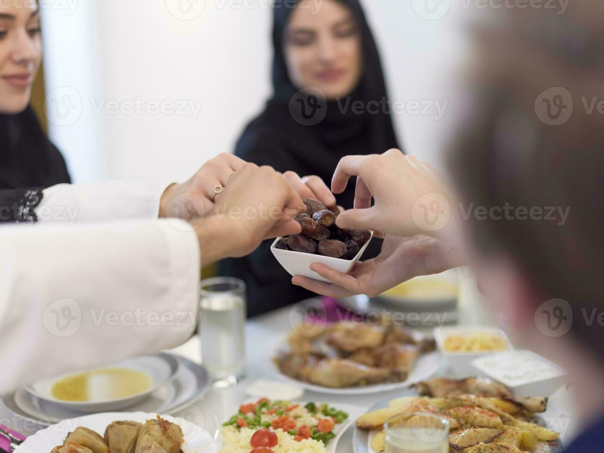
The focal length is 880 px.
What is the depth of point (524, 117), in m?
0.896
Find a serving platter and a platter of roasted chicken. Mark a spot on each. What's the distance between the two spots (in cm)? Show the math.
Serving platter: pixel (414, 376), depth: about 132.8 cm
Platter of roasted chicken: pixel (356, 356), depth: about 138.1 cm
Offset in the image plane: about 8.8 cm
Depth offset = 138.1 - 132.8 = 5.3 cm
Total distance = sqrt(offset in the image plane^2 + depth offset^2) = sqrt(8.8^2 + 5.3^2) = 10.3 cm
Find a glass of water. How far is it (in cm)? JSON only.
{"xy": [223, 330], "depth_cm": 136.5}
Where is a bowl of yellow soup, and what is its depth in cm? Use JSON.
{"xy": [108, 384], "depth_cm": 126.7}
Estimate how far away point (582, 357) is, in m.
0.941
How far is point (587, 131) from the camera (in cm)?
88.2
